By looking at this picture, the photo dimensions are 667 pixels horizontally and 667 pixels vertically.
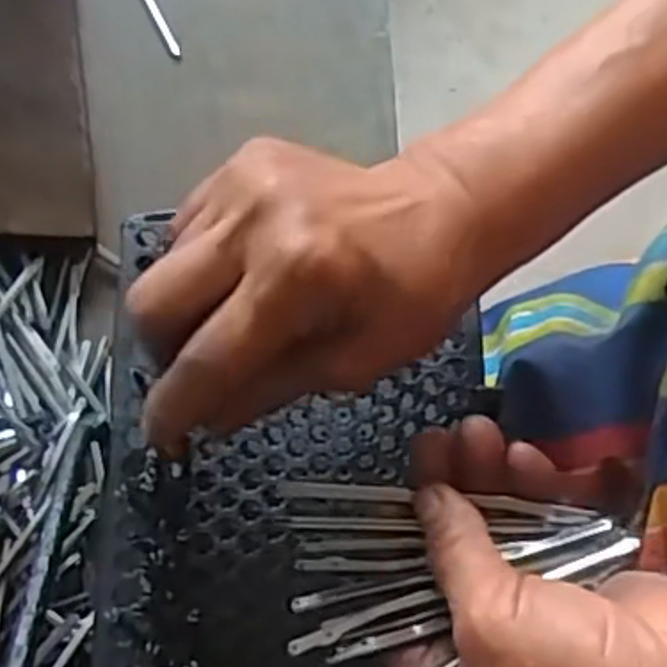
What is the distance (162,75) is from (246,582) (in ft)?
0.966

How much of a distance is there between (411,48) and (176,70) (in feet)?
2.220

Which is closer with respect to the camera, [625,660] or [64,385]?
[625,660]

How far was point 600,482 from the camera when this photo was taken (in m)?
0.428

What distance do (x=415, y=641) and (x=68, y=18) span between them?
39.1 centimetres

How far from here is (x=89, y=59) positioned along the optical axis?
21.04 inches

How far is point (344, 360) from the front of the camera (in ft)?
1.017

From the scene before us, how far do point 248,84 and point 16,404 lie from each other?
0.686 ft

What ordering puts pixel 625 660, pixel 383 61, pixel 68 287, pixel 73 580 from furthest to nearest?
1. pixel 383 61
2. pixel 68 287
3. pixel 73 580
4. pixel 625 660

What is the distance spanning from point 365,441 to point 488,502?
0.066 metres

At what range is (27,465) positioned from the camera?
17.13 inches

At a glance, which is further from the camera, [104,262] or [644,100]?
[104,262]

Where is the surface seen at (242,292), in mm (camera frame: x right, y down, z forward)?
(-27, -12, 291)

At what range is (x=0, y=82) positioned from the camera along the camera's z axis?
51.3 cm

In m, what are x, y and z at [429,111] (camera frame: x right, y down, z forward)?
(0.108, -0.251, 1.124)

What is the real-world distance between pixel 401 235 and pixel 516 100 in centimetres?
7.2

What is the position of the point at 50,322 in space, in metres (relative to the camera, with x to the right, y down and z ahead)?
(-0.138, -0.005, 0.483)

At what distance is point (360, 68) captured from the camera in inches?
21.31

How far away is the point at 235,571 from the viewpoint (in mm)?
365

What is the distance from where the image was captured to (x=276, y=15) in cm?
56.0

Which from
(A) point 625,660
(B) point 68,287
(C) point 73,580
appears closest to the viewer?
(A) point 625,660

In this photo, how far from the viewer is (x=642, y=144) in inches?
13.25

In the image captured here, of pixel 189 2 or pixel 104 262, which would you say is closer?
pixel 104 262
